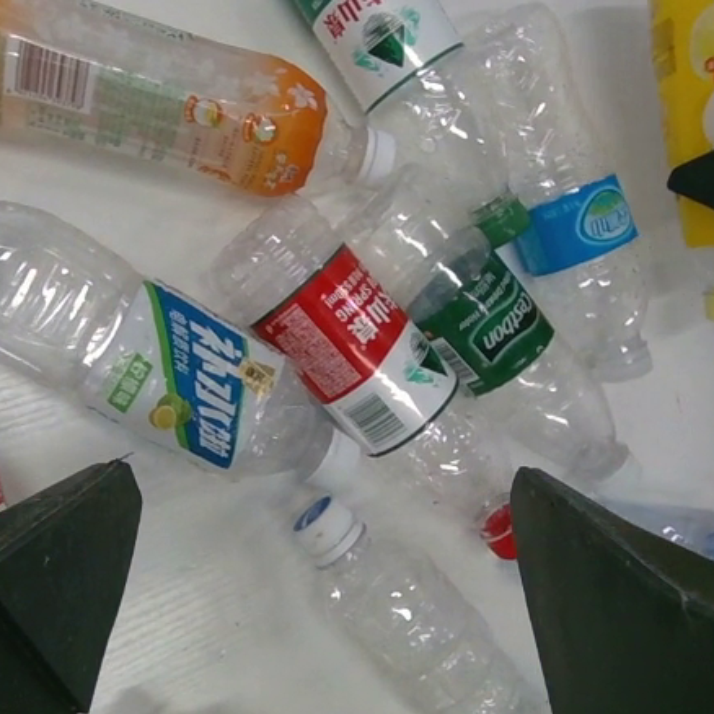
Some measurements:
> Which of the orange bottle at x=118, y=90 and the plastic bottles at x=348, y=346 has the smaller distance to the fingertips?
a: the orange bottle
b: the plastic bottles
b
